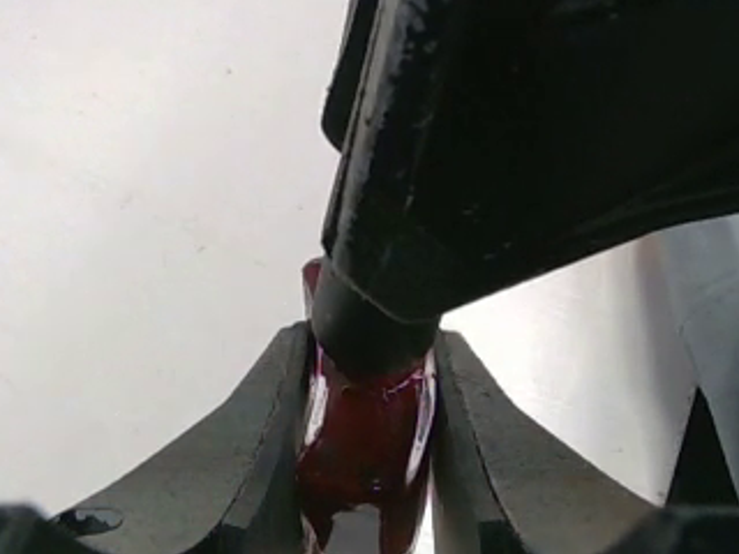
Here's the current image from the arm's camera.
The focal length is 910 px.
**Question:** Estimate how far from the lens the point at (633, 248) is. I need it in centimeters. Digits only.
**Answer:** 41.4

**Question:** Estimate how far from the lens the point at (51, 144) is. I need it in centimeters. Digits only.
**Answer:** 42.6

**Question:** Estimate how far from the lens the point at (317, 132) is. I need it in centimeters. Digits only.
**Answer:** 43.5

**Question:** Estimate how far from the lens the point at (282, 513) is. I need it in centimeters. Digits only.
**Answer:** 10.3

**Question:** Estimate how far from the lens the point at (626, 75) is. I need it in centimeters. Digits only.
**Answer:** 6.5

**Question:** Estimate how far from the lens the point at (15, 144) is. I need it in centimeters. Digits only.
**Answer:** 42.5

